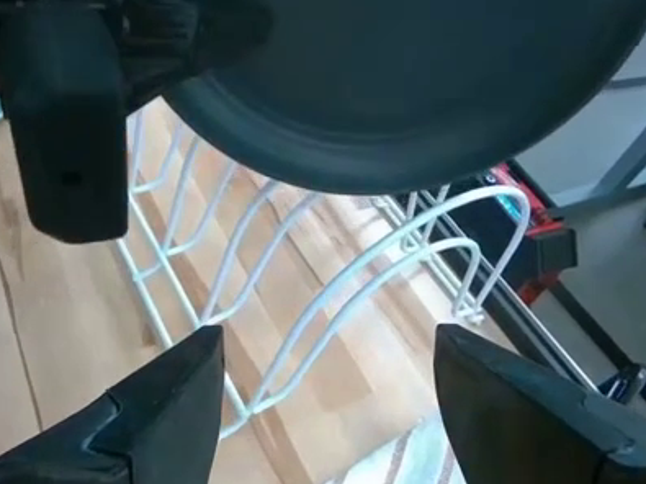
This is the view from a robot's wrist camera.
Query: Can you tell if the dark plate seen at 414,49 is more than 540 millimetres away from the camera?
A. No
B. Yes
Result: A
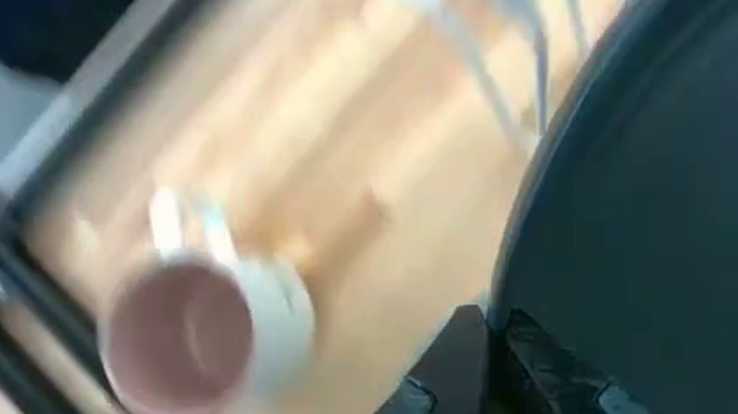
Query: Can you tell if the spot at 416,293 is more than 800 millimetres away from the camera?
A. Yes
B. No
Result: B
